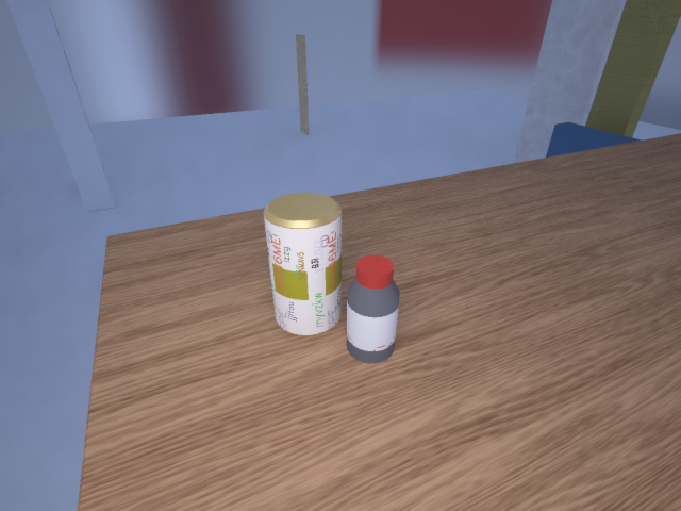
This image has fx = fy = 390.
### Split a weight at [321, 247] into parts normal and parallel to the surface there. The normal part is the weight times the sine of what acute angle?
0 deg

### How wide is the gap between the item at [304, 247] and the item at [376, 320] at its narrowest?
1.8 cm

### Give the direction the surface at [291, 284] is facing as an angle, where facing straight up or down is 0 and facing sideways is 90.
90 deg

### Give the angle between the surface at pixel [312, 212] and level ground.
0 deg

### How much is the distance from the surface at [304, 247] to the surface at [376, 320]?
8.3 cm

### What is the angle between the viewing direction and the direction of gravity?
58 deg

